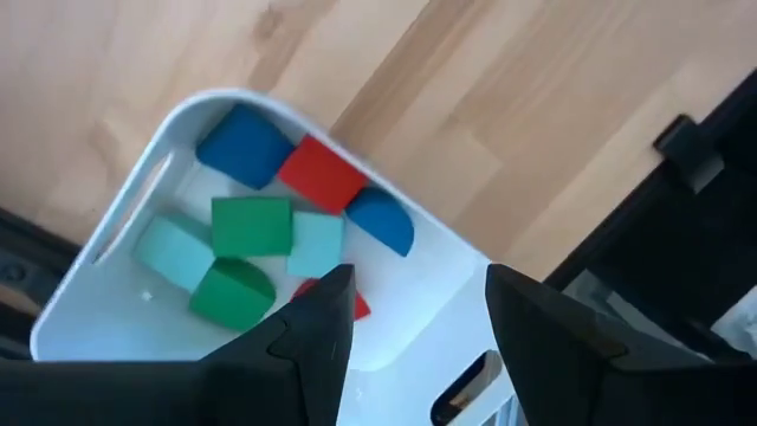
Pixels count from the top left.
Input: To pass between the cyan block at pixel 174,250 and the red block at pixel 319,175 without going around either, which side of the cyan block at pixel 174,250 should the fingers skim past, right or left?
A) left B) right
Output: B)
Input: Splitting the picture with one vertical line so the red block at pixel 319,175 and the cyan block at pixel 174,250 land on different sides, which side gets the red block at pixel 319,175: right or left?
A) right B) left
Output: A)
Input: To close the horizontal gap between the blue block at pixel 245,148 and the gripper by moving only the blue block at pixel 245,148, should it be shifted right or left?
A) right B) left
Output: A)
